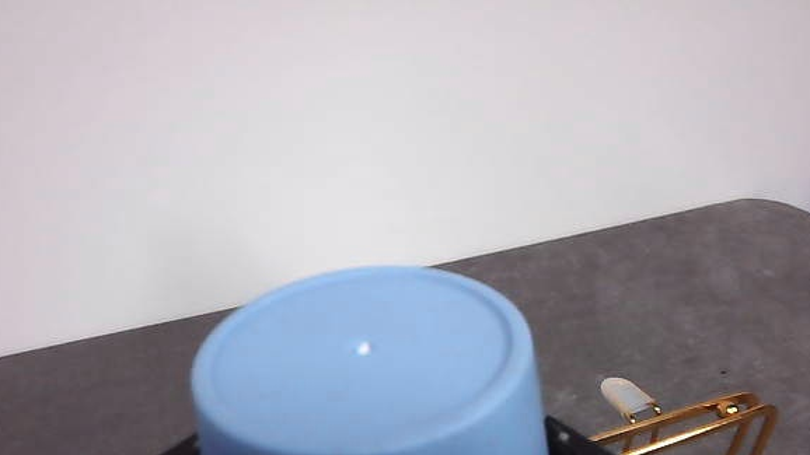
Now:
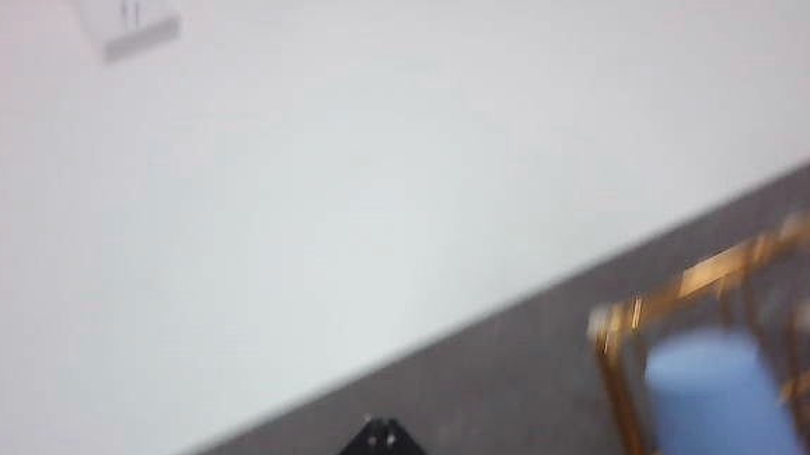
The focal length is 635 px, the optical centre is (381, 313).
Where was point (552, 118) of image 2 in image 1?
[400, 116]
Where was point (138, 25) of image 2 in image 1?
out of view
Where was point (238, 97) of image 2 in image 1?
out of view
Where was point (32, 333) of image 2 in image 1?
out of view
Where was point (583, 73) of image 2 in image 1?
[450, 74]
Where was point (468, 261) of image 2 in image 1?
[257, 256]
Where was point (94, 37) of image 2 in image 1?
out of view
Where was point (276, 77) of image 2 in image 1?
out of view
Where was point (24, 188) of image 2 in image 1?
out of view
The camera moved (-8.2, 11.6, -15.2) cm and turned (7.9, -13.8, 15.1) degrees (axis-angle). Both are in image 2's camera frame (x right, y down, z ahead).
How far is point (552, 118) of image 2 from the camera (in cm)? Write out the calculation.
In image 1: (400, 116)
Lens distortion: small
Without the rotation = (400, 116) rotated by (-7.9, 13.8, -15.1) degrees = (511, 186)
Parallax in y = 186 - 118 = 68 px
Pixels from centre = 186 - 313 = -127 px
Depth = (focal length · move down - pixels from centre · move ahead) / parallax = (635 · 11.6 - (-127) · (-15.2)) / 68 = (7366 - 1930.4) / 68 = 5435.6 / 68 = 79.9 cm
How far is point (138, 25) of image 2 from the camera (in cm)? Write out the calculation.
In image 1: out of view, so can't triangulate
Estimated depth ≈ 69.4 cm
